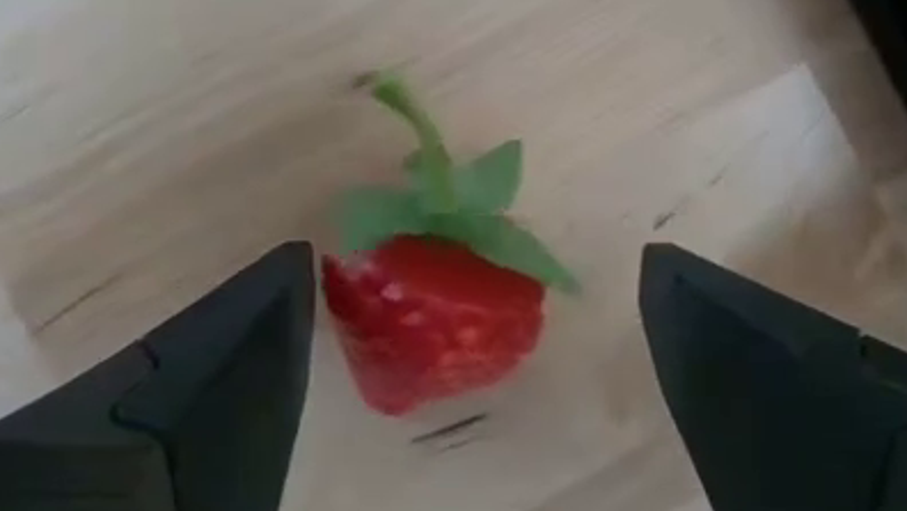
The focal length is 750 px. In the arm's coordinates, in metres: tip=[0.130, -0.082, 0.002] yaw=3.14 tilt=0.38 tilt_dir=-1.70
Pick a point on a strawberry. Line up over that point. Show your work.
Strawberry: pixel (438, 273)
Where the gripper would land: (498, 275)
Error right in the image ≈ -0.009 m
Error up in the image ≈ 0.001 m
Image right, in the arm's axes = (cos(yaw), sin(yaw)) = (cos(3.14), sin(3.14)) = (-1.000, 0.002)
Image up, in the arm's axes = (-sin(yaw), cos(yaw)) = (-0.002, -1.000)
Move = error right × image right + error up × image up = -0.009 × (-1.000, 0.002) + 0.001 × (-0.002, -1.000) = (0.009, -0.001) m
Goal = tip + move = (0.130, -0.082) + (0.009, -0.001) = (0.139, -0.083) m
Length of the move = √(0.009² + (-0.001)²) = 0.009 m
Lined up before the move (within 0.02 m)? 0.009 < 0.02, so yes
